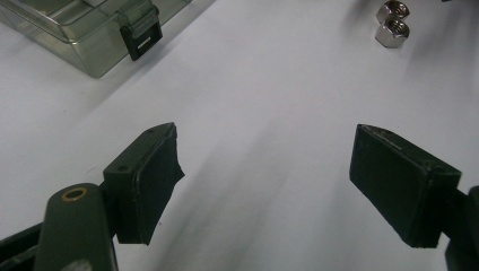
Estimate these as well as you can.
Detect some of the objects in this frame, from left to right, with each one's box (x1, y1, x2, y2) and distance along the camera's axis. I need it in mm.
1. clear plastic box: [0, 0, 191, 78], 128 mm
2. metal hex nut: [376, 16, 410, 49], 193 mm

